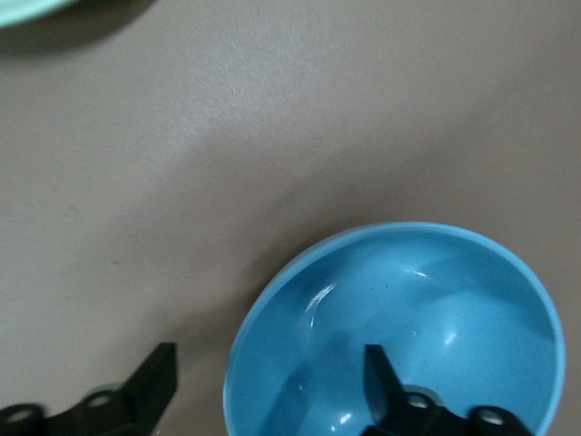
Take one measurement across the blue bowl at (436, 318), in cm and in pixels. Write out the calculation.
Physical span ~ 12.8 cm
Edges: (240, 329), (561, 329)
Span in the image = 561 - 240 = 321 px
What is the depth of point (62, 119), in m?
0.148
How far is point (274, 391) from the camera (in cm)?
15.9
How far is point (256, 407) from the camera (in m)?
0.149
